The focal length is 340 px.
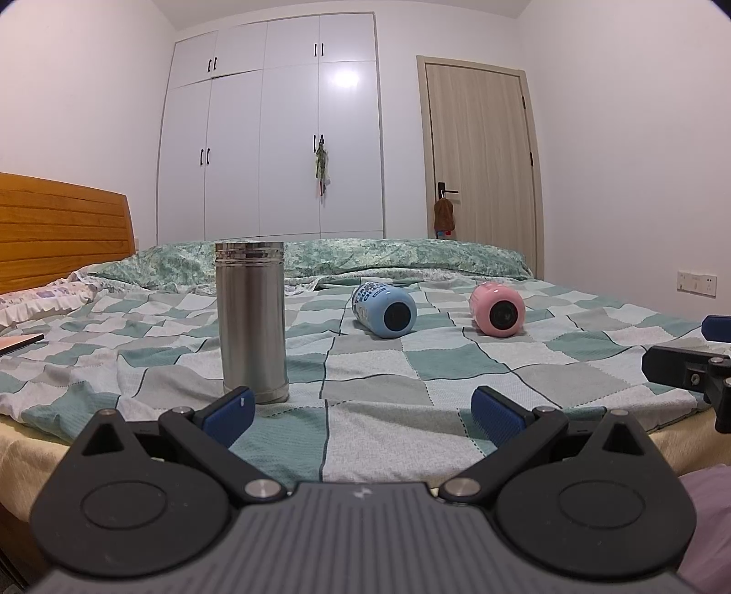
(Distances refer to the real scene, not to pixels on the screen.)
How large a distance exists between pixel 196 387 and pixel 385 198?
213.9 cm

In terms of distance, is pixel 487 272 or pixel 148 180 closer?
pixel 487 272

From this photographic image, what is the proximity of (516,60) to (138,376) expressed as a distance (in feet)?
10.339

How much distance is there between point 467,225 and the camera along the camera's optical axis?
230.9 cm

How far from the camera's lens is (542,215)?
2.314 meters

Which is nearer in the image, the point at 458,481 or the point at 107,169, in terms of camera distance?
the point at 458,481

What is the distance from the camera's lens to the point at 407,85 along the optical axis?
213.5cm

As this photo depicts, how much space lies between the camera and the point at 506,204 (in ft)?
7.539

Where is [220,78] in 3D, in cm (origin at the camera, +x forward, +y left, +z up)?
(205.9, 111.9, 175.3)

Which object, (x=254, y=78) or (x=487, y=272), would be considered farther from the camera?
(x=254, y=78)

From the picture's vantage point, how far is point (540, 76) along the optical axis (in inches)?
77.93

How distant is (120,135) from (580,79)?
3044 mm

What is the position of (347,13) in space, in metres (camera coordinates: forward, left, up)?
(2.005, 0.137, 2.333)

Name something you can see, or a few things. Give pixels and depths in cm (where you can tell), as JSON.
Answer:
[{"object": "pink cup", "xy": [497, 309], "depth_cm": 49.1}, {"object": "blue cup", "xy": [384, 309], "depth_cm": 51.9}, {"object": "checked bedspread", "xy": [380, 365]}, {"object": "wardrobe", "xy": [274, 136], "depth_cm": 216.0}, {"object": "steel cup", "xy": [252, 320], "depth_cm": 27.8}, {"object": "wooden headboard", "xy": [59, 228]}]

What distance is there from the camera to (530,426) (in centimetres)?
8.2

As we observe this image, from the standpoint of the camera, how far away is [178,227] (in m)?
2.231

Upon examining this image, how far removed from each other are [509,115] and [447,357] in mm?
2559

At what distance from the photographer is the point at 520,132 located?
2212mm
